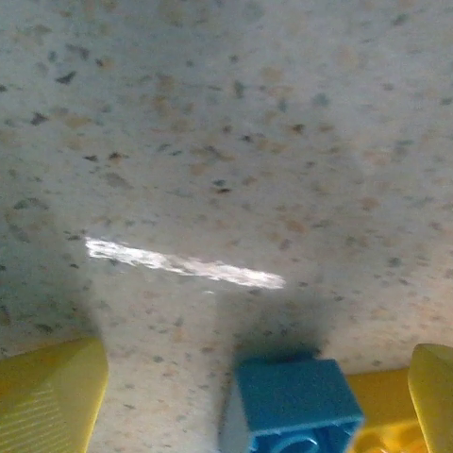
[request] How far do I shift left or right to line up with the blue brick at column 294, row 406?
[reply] right: 0.4 inches
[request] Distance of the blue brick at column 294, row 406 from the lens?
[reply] 3.8 inches
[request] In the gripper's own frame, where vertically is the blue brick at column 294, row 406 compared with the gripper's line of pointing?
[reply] down: 0.5 inches
